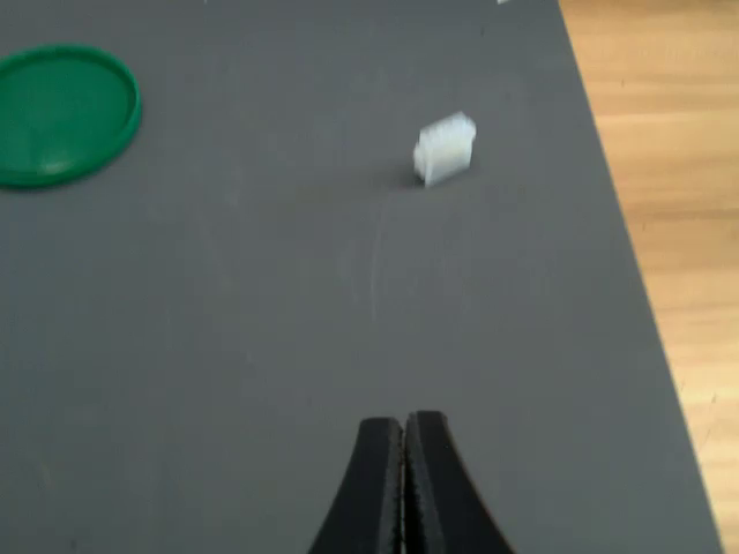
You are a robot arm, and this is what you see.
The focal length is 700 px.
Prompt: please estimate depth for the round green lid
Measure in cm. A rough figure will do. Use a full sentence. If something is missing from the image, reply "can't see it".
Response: From the look of it, the round green lid is 34 cm from the camera.

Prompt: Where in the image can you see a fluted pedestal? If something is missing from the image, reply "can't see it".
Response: can't see it

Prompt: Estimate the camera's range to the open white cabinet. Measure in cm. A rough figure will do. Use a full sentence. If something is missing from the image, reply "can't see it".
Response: can't see it

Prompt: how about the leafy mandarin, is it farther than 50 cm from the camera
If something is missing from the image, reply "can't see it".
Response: can't see it

